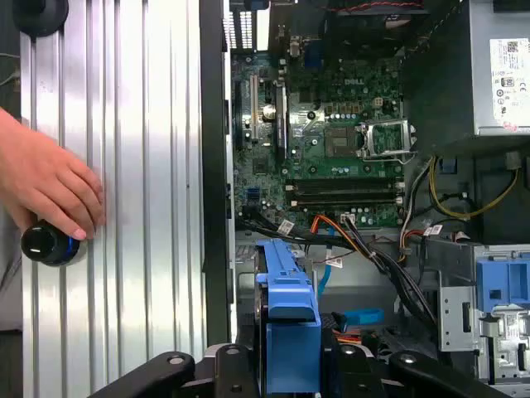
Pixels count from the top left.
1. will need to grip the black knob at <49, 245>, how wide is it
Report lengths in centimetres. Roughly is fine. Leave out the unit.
4
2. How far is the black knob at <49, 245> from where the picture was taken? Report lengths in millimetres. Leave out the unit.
407
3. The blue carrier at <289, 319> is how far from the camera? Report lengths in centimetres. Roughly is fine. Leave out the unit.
12
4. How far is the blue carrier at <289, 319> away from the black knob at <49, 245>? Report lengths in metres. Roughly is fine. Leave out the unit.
0.40
